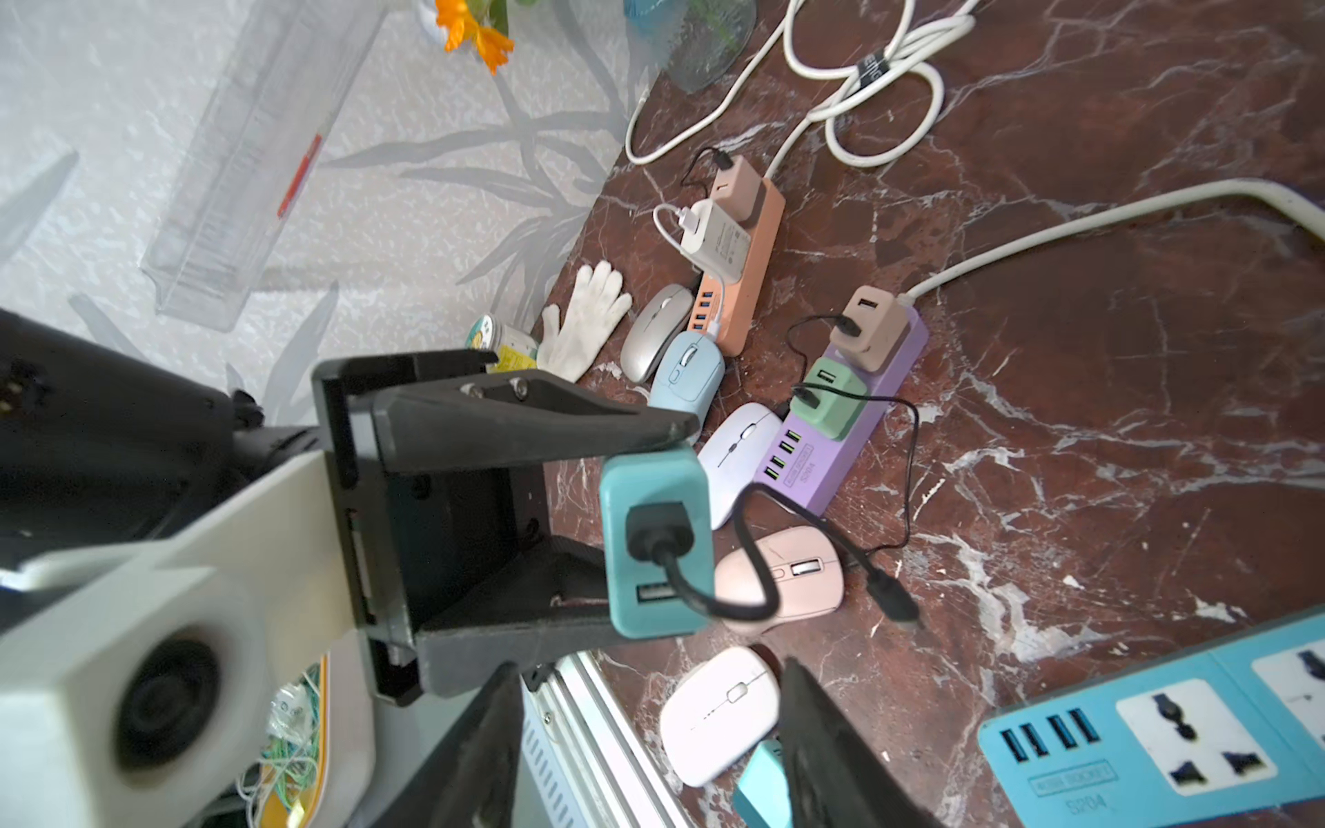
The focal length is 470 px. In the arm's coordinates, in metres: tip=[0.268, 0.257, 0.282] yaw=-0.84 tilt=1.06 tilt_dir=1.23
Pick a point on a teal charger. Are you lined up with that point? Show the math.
Teal charger: pixel (649, 481)
Going straight down, the gripper lands at: (942, 652)
Error right in the picture ≈ 0.002 m
Error up in the picture ≈ 0.038 m
Picture right, in the arm's axes = (cos(yaw), sin(yaw)) = (cos(-0.84), sin(-0.84)) = (0.667, -0.745)
Picture up, in the arm's axes = (-sin(yaw), cos(yaw)) = (0.745, 0.667)
Move = error right · picture right + error up · picture up = 0.002 · (0.667, -0.745) + 0.038 · (0.745, 0.667) = (0.030, 0.024) m
Goal = tip + move = (0.268, 0.257) + (0.030, 0.024) = (0.298, 0.281) m
Length of the move = √(0.030² + 0.024²) = 0.038 m
Lined up (within 0.02 m)? 0.038 ≥ 0.02, so no
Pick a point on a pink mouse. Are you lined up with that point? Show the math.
Pink mouse: pixel (796, 573)
Going straight down, the gripper lands at: (942, 652)
Error right in the picture ≈ -0.075 m
Error up in the picture ≈ 0.045 m
Picture right, in the arm's axes = (cos(yaw), sin(yaw)) = (cos(-0.84), sin(-0.84)) = (0.667, -0.745)
Picture up, in the arm's axes = (-sin(yaw), cos(yaw)) = (0.745, 0.667)
Move = error right · picture right + error up · picture up = -0.075 · (0.667, -0.745) + 0.045 · (0.745, 0.667) = (-0.017, 0.086) m
Goal = tip + move = (0.268, 0.257) + (-0.017, 0.086) = (0.251, 0.343) m
Length of the move = √((-0.017)² + 0.086²) = 0.088 m
Lined up (within 0.02 m)? 0.088 ≥ 0.02, so no
